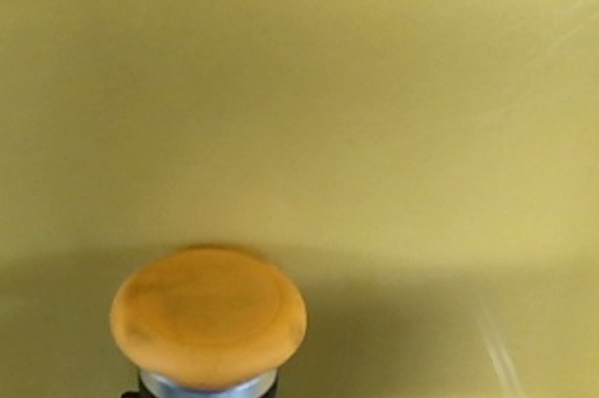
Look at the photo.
Measure the yellow tray at pixel <516, 64> to the yellow button at pixel <207, 315>, straight line. Report lengths in centimeters.
7.9 centimetres
Depth of the yellow button at pixel <207, 315> from the viewer (centimeters)?
15.0 centimetres
The yellow button at pixel <207, 315> width (centimeters)?
3.7 centimetres
What's the distance to the yellow tray at pixel <516, 64> from the camera position (centimeters)?
14.7 centimetres
